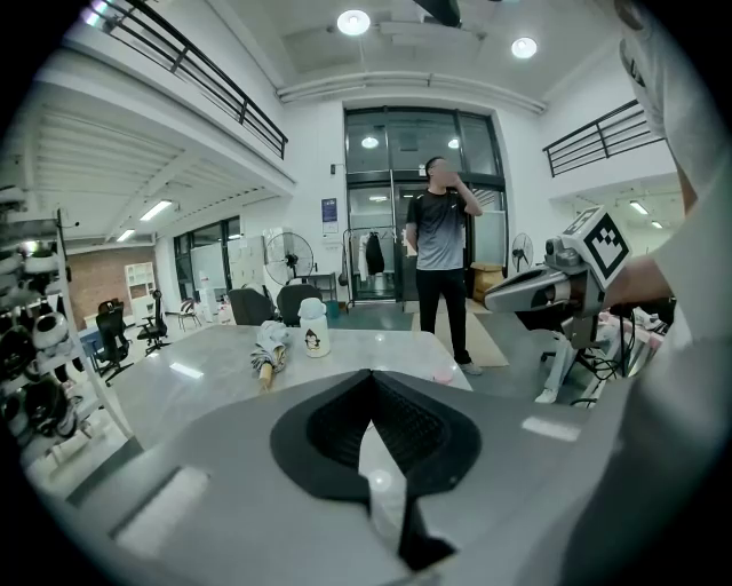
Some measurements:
From this vantage point, how far off is the pink tape measure @ <442, 377>?
1) 39cm
2) 64cm
=> 1) 39cm
Relative to the camera, is point <341, 371> farther off than point <404, 240>?
1) Yes
2) No
=> 2) No
How far is point <319, 136> from me, looking through this camera?
1) 275cm
2) 164cm
3) 98cm
=> 1) 275cm
Between point <379, 211> and point <320, 315>, which is at greater depth?
1) point <320, 315>
2) point <379, 211>
=> 2) point <379, 211>
What's the z-distance of point <252, 191> from the camera?
1) 159cm
2) 295cm
3) 85cm
4) 46cm
=> 2) 295cm
Depth reading at point <368, 237>?
1) 548cm
2) 290cm
3) 1037cm
4) 153cm
=> 2) 290cm
Not the pixel distance, the real one: how far is point <320, 315> from the pink tape measure @ <442, 377>?
1) 38cm
2) 76cm
=> 1) 38cm
